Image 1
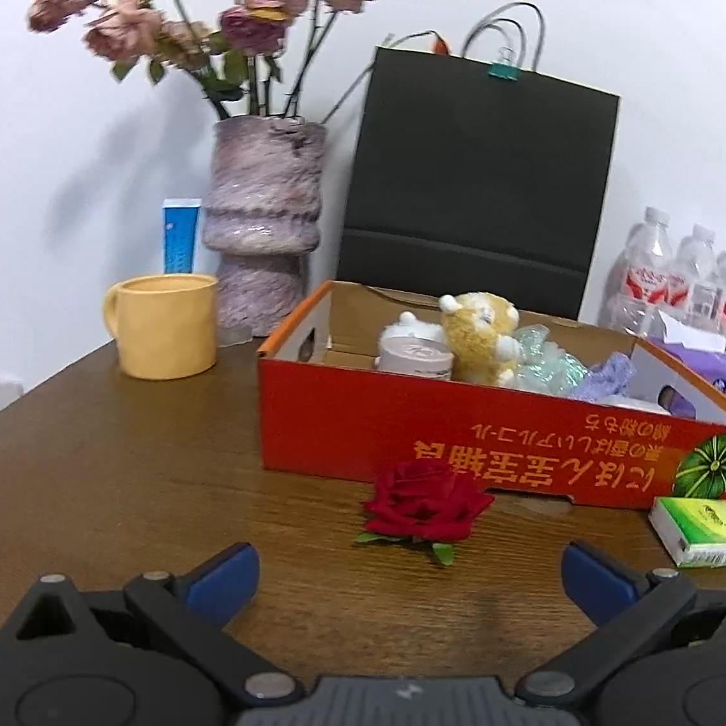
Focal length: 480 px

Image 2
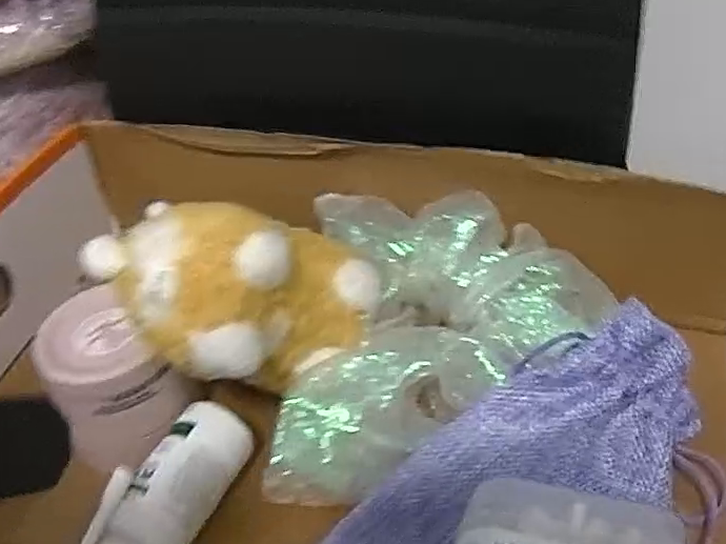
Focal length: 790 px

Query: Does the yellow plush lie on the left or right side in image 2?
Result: left
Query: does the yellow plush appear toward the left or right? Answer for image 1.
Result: right
